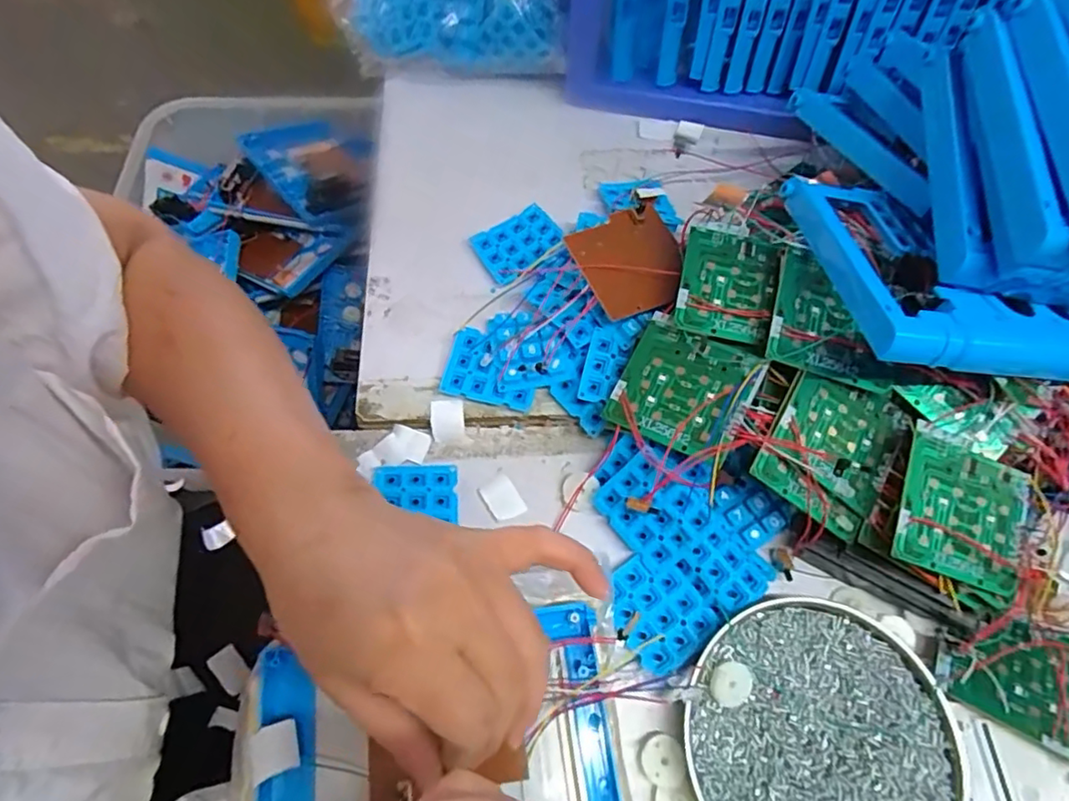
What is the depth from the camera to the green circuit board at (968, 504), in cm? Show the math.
Opposite edges: (901, 493), (1021, 536)
Actual span across the line of sight ≈ 6.6 cm
Span in pixels = √((1021 - 901)² + (536 - 493)²) = 127 px
Focal length ≈ 590 px
Depth = focal length · actual span / span in pixels = 590 · 6.6 / 127 = 30.7 cm
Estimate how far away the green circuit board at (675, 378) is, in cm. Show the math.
Opposite edges: (626, 365), (743, 414)
Actual span across the line of sight ≈ 7.2 cm
Span in pixels = √((743 - 626)² + (414 - 365)²) = 127 px
Depth = focal length · actual span / span in pixels = 590 · 7.2 / 127 = 33.4 cm
